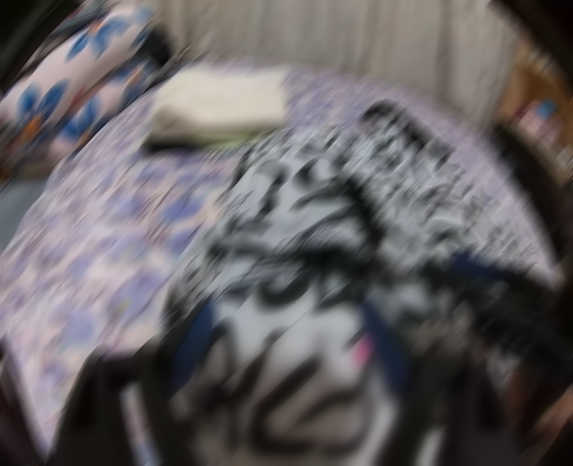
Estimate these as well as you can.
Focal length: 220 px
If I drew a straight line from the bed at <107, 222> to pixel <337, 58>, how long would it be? About 134.0 cm.
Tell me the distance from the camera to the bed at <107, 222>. Its depth is about 23.5 cm.
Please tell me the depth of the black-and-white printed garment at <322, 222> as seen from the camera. Its depth is about 19.8 cm.
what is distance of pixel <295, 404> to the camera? Approximately 13.8 cm.
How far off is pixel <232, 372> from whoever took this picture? It's roughly 14.8 cm from the lens.
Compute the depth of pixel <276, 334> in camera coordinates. Roughly 17.9 cm from the viewpoint.
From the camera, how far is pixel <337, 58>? About 90.8 cm from the camera.
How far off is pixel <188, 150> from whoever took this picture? It's about 35.5 cm away.
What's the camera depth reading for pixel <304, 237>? That's 19.9 cm.
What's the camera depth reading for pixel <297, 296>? Somewhere near 19.9 cm.
